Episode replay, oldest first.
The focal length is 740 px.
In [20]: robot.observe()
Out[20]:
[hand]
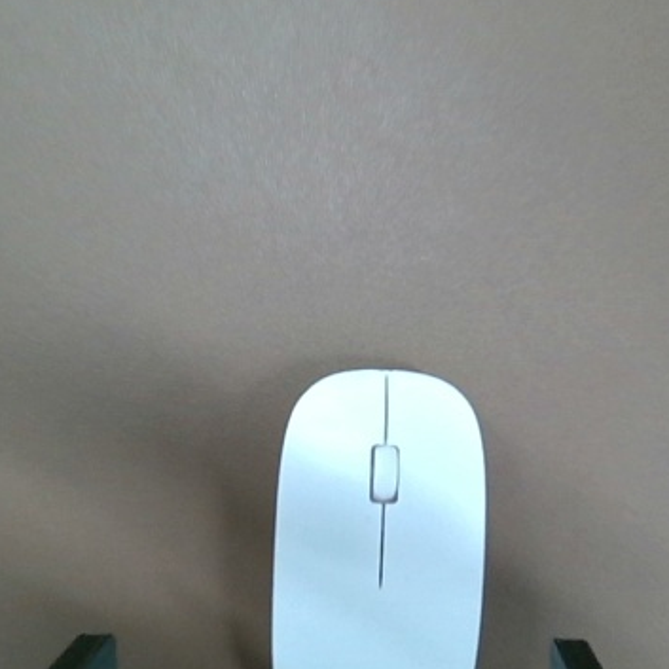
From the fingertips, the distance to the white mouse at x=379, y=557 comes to 43 millimetres.
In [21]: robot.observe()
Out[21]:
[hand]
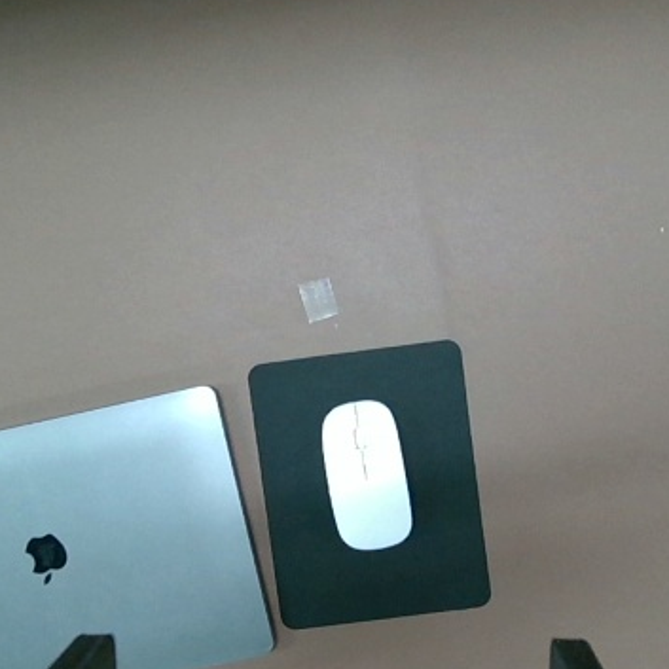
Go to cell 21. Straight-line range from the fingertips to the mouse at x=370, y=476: 381 millimetres.
